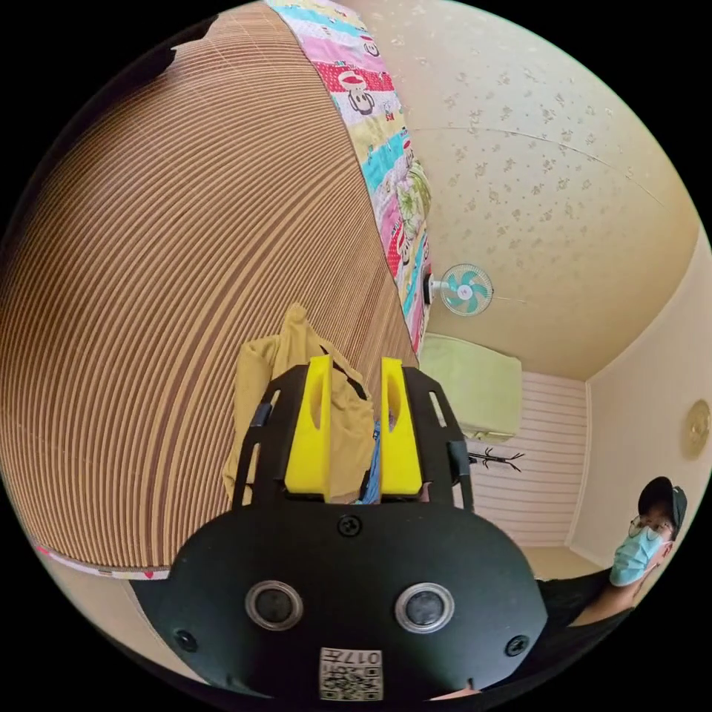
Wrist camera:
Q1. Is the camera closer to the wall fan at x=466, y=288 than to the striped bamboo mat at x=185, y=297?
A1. no

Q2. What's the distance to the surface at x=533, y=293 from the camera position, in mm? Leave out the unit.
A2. 1292

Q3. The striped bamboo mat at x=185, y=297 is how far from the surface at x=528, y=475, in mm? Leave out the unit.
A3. 2914

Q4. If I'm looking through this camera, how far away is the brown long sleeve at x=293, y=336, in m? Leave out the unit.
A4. 0.31

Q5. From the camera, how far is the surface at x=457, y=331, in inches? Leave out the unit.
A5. 82

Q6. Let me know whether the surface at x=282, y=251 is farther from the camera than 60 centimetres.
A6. no

